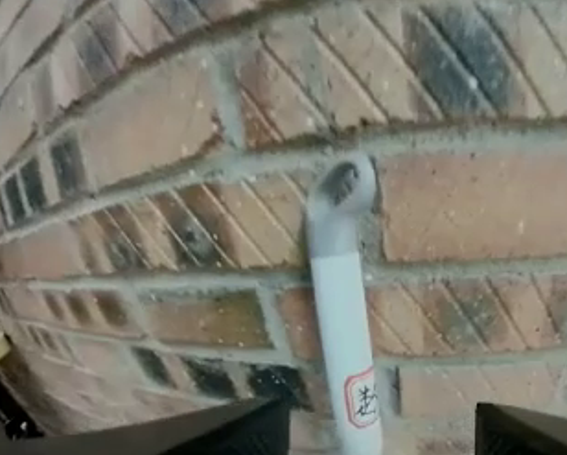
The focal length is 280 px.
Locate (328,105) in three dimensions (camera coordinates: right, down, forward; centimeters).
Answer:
(1.7, -5.2, 11.6)

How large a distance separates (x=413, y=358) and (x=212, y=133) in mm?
162

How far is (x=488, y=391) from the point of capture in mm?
122

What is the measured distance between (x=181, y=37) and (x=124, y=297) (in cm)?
18.4

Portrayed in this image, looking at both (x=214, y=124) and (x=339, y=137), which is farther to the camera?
(x=214, y=124)

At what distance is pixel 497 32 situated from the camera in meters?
0.078

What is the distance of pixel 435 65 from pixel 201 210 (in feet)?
0.438

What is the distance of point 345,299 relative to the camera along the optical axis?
0.100m

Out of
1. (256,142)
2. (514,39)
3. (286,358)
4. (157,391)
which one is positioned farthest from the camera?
(157,391)

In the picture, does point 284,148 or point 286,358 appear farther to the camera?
point 286,358

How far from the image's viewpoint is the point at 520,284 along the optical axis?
0.328 ft

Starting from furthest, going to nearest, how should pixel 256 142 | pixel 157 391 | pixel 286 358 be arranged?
pixel 157 391, pixel 286 358, pixel 256 142

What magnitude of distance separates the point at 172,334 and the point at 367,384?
0.167 m

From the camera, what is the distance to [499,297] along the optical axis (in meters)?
0.106

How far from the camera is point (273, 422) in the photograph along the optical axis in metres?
0.079

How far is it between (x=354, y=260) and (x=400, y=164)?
4.7 centimetres

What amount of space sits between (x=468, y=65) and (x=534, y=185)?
0.058 m

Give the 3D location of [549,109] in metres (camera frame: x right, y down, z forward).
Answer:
(0.102, -0.054, 0.077)

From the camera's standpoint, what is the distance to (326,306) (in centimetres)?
10.2

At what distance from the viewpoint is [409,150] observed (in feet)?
0.353

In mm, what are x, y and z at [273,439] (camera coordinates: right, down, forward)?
(-8, 67, 78)

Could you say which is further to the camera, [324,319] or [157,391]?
[157,391]

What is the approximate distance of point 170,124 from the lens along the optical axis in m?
0.151
